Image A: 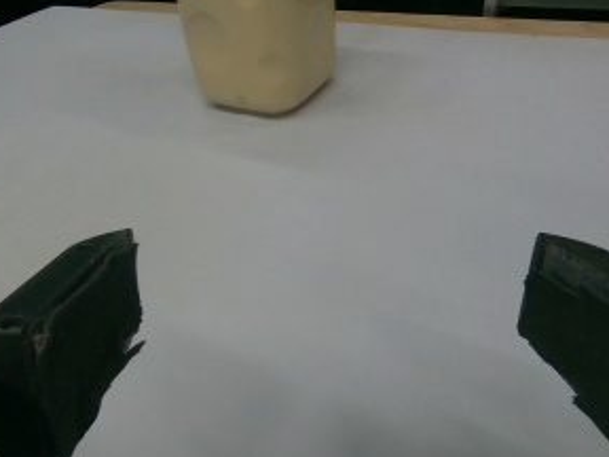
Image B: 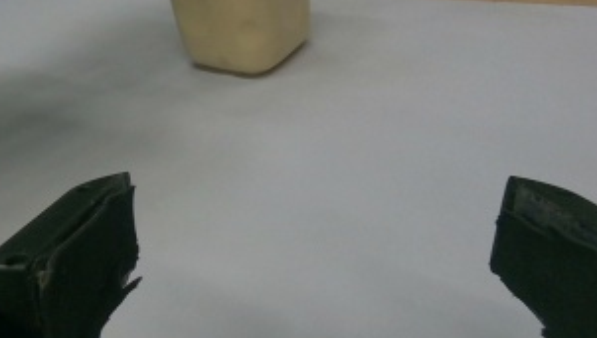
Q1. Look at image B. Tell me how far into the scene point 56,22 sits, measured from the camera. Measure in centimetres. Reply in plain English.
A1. The camera is separated from point 56,22 by 45.0 centimetres.

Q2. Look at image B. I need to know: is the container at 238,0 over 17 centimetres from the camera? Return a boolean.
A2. True

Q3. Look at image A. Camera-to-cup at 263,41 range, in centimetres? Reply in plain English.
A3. The cup at 263,41 lies at roughly 27.1 centimetres from the camera.

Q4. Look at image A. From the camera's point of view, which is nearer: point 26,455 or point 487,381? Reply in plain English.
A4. Checking point 26,455 against point 487,381, the one with less depth is point 26,455.

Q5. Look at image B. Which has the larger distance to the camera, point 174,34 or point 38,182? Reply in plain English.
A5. Given point 174,34 and point 38,182, the farther one from the lens is point 174,34.

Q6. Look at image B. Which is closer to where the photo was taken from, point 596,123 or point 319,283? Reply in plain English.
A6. Comparing point 596,123 and point 319,283, the smaller distance from the camera belongs to point 319,283.

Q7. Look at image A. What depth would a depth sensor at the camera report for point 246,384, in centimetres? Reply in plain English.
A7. The camera depth at point 246,384 is 16.4 centimetres.

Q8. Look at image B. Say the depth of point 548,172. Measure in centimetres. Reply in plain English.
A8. The camera sees point 548,172 at a depth of 21.6 centimetres.

